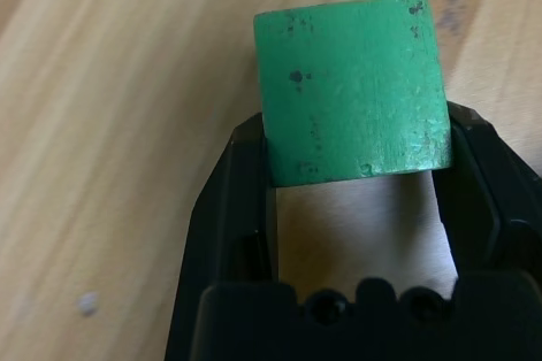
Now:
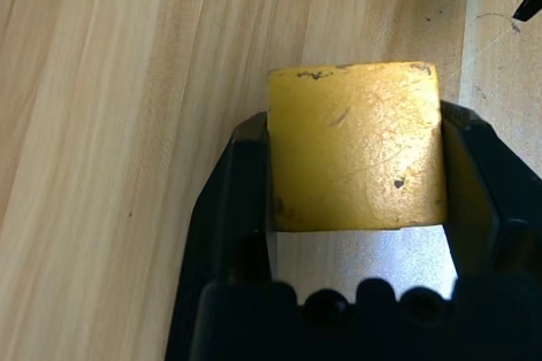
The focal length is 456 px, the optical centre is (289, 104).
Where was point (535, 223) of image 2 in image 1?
on the gripper
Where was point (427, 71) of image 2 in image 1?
moved
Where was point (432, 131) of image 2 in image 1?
moved
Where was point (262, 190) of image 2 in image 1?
on the gripper
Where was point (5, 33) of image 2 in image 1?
out of view
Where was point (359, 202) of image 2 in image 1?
moved
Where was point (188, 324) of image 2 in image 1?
on the gripper
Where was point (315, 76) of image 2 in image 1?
moved
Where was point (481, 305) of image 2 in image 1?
on the gripper
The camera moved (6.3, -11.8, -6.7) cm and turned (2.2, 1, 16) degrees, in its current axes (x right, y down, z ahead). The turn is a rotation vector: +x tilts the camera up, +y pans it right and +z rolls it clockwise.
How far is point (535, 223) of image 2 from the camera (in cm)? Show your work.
Same point in image 1: it moves with the camera, so can't triangulate
Estimated depth ≈ 7.6 cm
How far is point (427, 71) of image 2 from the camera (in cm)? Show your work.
Same point in image 1: it moved, so can't triangulate
Estimated depth ≈ 10.8 cm
